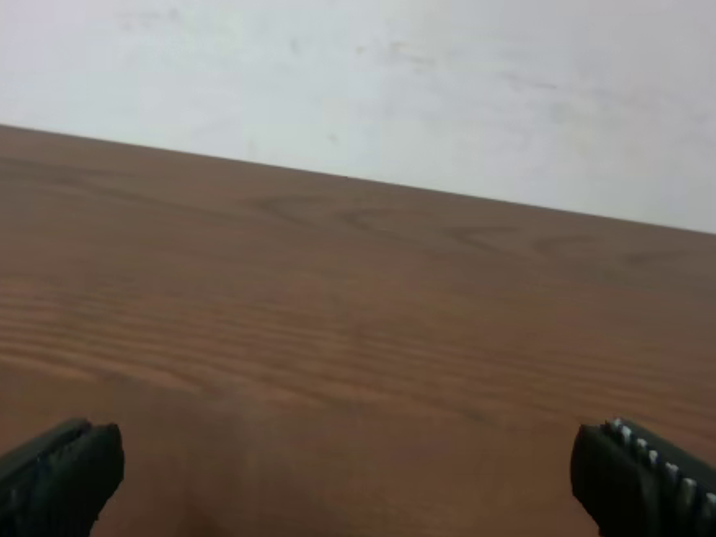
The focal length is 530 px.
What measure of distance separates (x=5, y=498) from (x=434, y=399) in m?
0.298

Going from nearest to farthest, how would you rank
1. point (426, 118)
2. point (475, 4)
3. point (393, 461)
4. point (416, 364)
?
1. point (393, 461)
2. point (416, 364)
3. point (475, 4)
4. point (426, 118)

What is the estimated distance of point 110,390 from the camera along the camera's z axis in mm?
302

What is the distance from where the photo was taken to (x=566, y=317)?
45.3cm

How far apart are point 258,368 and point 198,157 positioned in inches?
13.20

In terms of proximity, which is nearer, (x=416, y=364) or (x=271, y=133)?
(x=416, y=364)

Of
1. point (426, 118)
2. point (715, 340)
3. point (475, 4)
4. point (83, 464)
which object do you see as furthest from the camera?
point (426, 118)

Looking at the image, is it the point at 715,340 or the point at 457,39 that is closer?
the point at 715,340

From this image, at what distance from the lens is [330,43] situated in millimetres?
539

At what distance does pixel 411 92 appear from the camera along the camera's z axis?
1.860 ft

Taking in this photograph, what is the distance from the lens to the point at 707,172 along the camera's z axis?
24.68 inches

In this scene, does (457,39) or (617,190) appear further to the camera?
(617,190)

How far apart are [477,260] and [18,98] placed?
51.2 centimetres

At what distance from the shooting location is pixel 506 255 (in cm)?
52.6

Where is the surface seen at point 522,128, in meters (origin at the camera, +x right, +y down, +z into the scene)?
(0.184, -0.157, 0.591)

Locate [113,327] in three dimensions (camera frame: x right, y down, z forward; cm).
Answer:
(-16.1, 3.9, 34.6)

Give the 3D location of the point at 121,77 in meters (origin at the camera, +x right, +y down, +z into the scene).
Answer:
(-0.249, -0.201, 0.550)

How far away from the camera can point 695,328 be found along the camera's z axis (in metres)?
0.475

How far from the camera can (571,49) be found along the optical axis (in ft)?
1.805

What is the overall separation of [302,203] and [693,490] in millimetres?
490

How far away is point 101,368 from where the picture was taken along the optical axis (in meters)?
0.315

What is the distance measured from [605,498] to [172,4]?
1.863 ft

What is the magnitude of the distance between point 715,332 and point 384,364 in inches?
12.73
